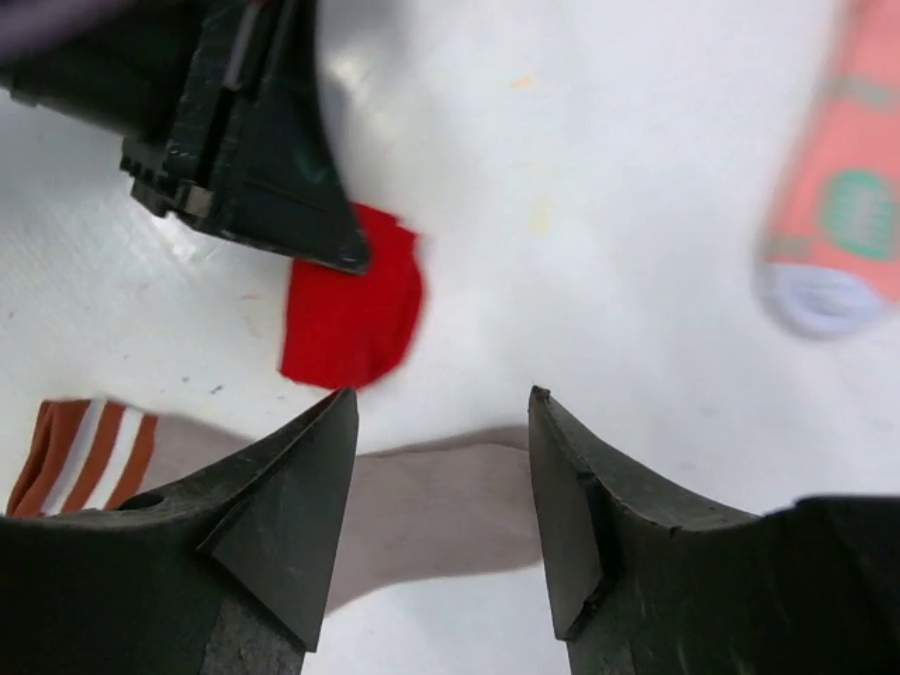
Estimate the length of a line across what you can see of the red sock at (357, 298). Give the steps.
Actual size ≈ 6.7 cm
Edge pixels: (290, 287), (419, 309)
Size in the image = √((419 - 290)² + (309 - 287)²) = 131 px
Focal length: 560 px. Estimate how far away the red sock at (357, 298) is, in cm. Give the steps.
Distance = focal length × actual size / size in the image = 560 × 6.7 / 131 = 28.6 cm
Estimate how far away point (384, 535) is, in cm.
30.9
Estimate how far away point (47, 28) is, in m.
0.155
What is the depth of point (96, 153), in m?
0.261
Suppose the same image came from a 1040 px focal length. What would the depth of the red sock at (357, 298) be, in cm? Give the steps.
Distance = focal length × actual size / size in the image = 1040 × 6.7 / 131 = 53.2 cm
